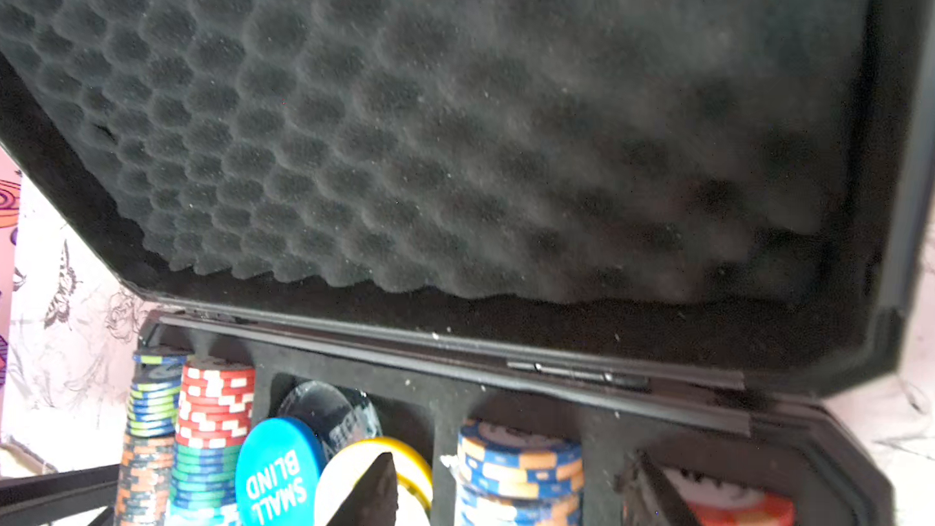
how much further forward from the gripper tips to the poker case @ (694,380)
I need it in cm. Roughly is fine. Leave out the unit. 2
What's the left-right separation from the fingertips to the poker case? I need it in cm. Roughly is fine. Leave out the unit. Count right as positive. 5
